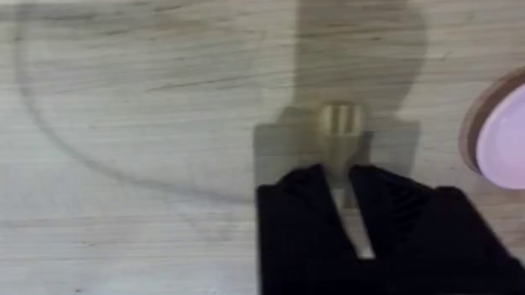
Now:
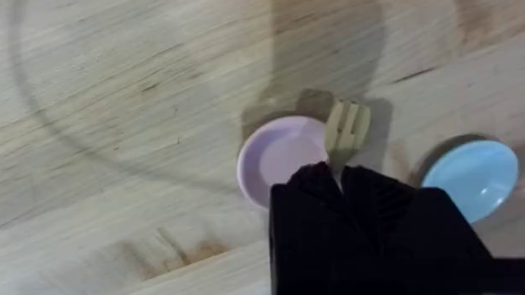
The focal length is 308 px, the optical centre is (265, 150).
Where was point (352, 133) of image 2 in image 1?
moved
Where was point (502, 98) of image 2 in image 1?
out of view
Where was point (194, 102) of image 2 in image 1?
[492, 16]
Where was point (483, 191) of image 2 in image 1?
out of view
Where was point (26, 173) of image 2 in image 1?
[260, 28]
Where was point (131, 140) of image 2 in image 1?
[398, 35]
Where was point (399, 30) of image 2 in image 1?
out of view
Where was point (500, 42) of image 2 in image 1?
out of view
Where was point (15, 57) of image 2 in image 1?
out of view
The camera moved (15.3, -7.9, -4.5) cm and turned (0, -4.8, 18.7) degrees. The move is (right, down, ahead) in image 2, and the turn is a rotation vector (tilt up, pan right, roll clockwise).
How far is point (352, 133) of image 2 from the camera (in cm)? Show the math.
Same point in image 1: it moved, so can't triangulate
Depth by eye ≈ 19.7 cm
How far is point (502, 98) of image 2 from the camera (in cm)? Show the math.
Same point in image 1: out of view, so can't triangulate
Depth by eye ≈ 22.5 cm
